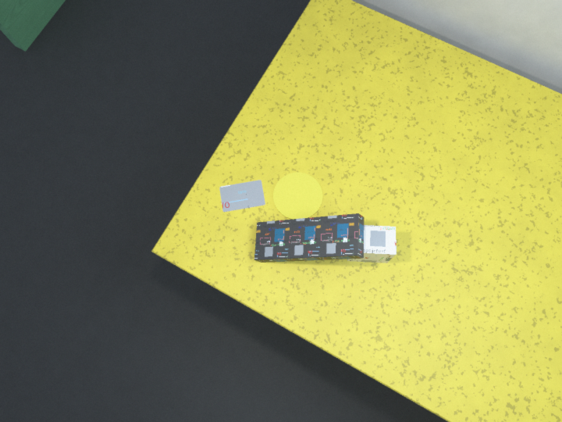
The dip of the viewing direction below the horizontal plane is 74 degrees.
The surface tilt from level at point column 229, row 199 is 0 degrees.
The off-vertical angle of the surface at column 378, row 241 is 90 degrees.
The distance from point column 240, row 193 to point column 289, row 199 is 102 mm.
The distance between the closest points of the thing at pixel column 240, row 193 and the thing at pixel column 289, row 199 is 17 mm.
